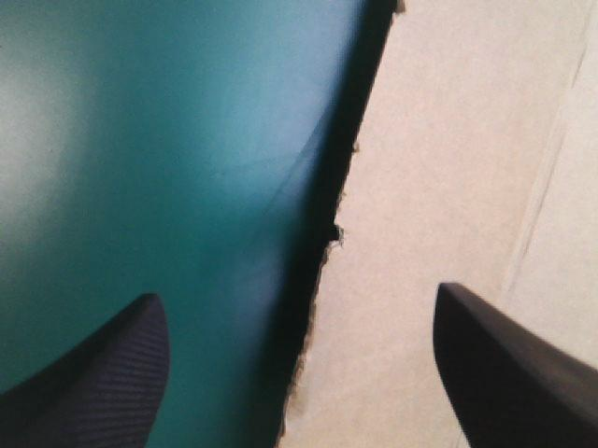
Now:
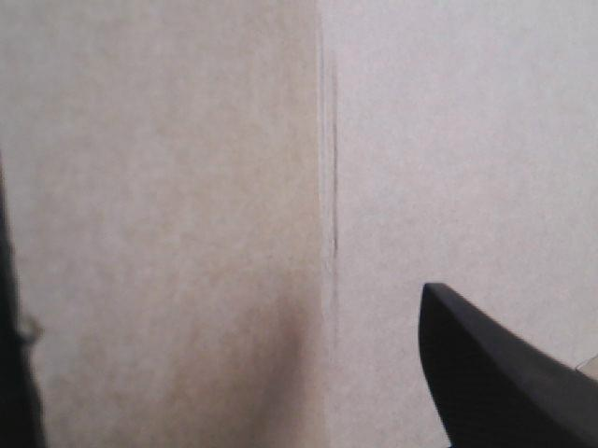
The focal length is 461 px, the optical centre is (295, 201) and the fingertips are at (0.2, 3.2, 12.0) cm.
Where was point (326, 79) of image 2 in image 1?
[555, 139]
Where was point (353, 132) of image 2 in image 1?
[563, 179]
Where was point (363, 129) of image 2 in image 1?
[569, 179]
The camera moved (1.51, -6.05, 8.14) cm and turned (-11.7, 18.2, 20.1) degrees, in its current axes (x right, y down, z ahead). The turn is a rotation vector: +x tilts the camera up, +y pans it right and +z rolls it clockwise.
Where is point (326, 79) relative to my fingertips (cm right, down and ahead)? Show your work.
Match in image 1: (555, 139)
Lens distortion: small
Without the rotation = (555, 139) rotated by (11.7, -18.2, -20.1) degrees = (349, -6)
Shift in y = -6 − 79 = -85 px
Pixels from centre = -6 − 201 = -207 px
Depth = (focal length × move down − pixels from centre × move ahead) / shift = (461 × (-6.05) − (-207) × 8.14) / (-85) = (-2789.05 − (-1684.98)) / (-85) = -1104.07 / (-85) = 13.0 cm
Right of the camera = (x − centre x) × depth / focal length = (326 − 295) × 13.0 / 461 = 0.9 cm
Down from the camera = (y − centre y) × depth / focal length = (79 − 201) × 13.0 / 461 = -3.4 cm
Offset = (right, down, depth) − fingertips = (0.9, -3.4, 13.0) − (0.2, 3.2, 12.0) = (0.7, -6.6, 1.0) cm
Would the fingertips close on that exact spot? no
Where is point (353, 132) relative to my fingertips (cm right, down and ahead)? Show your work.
Match in image 1: (563, 179)
Lens distortion: small
Without the rotation = (563, 179) rotated by (11.7, -18.2, -20.1) degrees = (366, 30)
Shift in y = 30 − 132 = -102 px
Pixels from centre = 30 − 201 = -171 px
Depth = (focal length × move down − pixels from centre × move ahead) / shift = (461 × (-6.05) − (-171) × 8.14) / (-102) = (-2789.05 − (-1391.94)) / (-102) = -1397.11 / (-102) = 13.7 cm
Right of the camera = (x − centre x) × depth / focal length = (353 − 295) × 13.7 / 461 = 1.7 cm
Down from the camera = (y − centre y) × depth / focal length = (132 − 201) × 13.7 / 461 = -2.1 cm
Offset = (right, down, depth) − fingertips = (1.7, -2.1, 13.7) − (0.2, 3.2, 12.0) = (1.5, -5.3, 1.7) cm
Would the fingertips close on that exact spot? no
